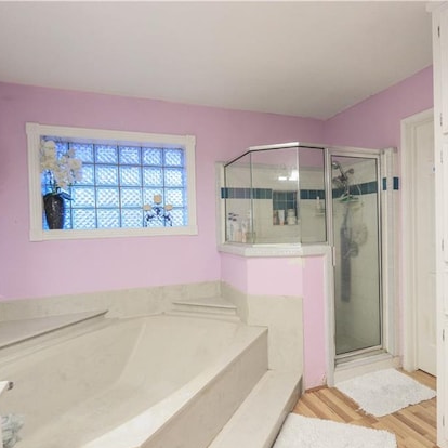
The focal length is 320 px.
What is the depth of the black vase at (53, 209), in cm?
258.8
